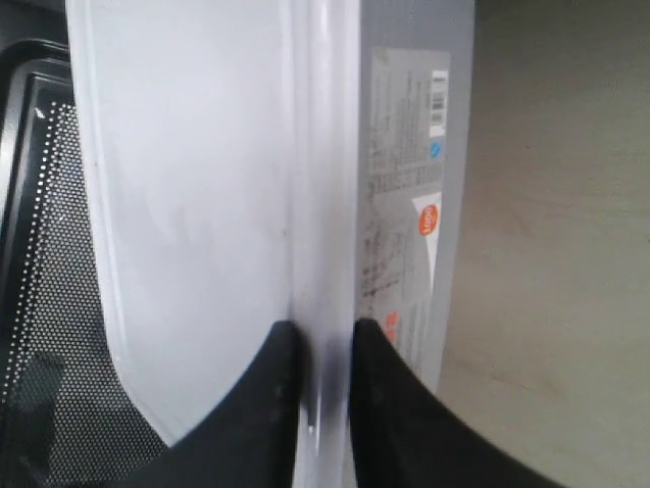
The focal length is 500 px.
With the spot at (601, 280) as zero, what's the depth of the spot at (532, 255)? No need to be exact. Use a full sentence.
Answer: Along the viewing axis, the spot at (532, 255) lies beyond the spot at (601, 280) by 3 centimeters.
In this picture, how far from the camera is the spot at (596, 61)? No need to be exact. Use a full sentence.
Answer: The camera sees the spot at (596, 61) at a depth of 19 centimeters.
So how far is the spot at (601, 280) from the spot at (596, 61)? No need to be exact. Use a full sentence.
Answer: From the spot at (601, 280) to the spot at (596, 61) it is 8 centimeters.
